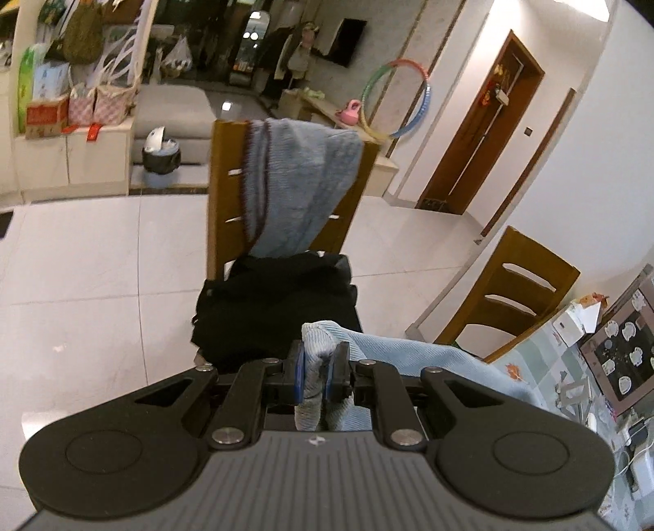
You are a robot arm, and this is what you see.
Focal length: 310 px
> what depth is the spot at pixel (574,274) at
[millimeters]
757 millimeters from the camera.
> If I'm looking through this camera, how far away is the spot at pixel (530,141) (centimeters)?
I'd say 242 centimeters.
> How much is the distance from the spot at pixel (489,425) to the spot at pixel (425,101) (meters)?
The distance is about 2.66 meters.
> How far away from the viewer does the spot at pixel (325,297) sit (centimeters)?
Around 72 centimeters.
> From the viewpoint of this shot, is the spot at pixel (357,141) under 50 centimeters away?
No
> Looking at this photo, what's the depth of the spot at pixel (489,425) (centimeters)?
Somewhere near 6 centimeters.
